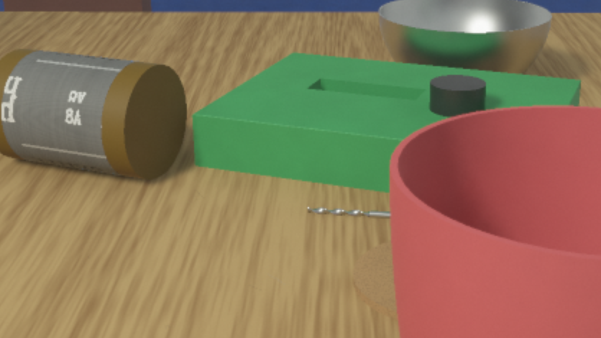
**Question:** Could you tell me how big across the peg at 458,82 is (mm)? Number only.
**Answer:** 34

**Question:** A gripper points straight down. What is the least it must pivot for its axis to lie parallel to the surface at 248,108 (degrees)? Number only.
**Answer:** 90

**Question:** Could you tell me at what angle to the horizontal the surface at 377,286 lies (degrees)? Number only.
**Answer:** 0

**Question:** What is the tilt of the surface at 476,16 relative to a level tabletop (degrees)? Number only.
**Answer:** 74

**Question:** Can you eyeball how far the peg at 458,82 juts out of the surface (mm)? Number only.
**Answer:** 17

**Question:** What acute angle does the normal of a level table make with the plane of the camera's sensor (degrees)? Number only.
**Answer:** 22

